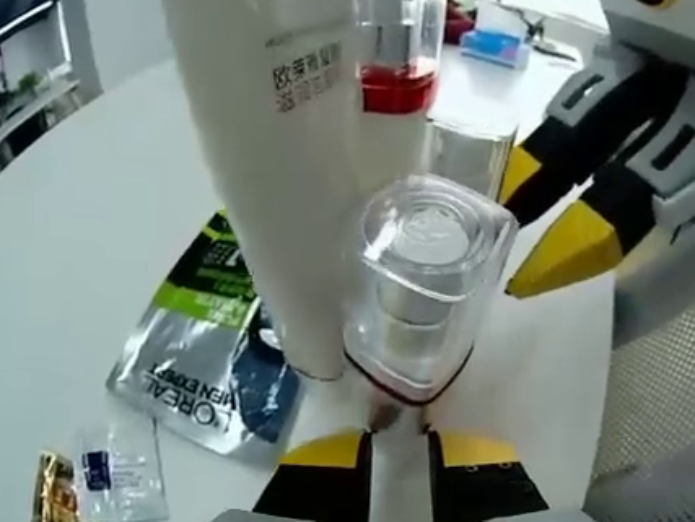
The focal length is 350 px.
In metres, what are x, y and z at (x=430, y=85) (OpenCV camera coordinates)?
(0.025, -0.057, 0.099)

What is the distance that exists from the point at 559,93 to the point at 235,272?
20.6cm

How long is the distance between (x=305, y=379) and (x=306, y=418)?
0.066ft

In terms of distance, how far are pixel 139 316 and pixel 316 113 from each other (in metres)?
0.20

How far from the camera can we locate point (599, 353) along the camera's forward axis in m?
0.16

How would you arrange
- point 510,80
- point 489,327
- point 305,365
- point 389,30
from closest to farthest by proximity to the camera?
point 389,30 → point 305,365 → point 489,327 → point 510,80

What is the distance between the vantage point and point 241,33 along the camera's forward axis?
43 millimetres

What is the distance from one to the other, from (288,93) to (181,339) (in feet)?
0.55

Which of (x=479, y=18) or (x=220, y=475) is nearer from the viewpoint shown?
(x=220, y=475)

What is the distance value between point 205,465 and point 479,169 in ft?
0.55

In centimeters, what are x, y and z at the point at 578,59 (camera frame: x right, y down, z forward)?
(76.2, -72.6, 84.4)

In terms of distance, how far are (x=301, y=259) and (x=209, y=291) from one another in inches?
5.64

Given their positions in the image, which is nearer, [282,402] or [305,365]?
[305,365]

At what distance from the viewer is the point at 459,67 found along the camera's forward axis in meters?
0.55

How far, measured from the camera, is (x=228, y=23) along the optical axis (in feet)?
0.13

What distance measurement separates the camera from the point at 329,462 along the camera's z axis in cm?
8.4

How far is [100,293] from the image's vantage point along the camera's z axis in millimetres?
211

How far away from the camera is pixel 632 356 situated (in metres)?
0.15

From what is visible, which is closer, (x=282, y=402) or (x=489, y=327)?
(x=282, y=402)

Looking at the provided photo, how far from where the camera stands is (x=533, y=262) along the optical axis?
0.12 metres

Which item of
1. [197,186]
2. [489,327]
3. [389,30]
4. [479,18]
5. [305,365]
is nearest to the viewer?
[389,30]

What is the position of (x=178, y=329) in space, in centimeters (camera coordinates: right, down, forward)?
(-10.2, 3.8, 18.5)

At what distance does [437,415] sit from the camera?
0.483 ft
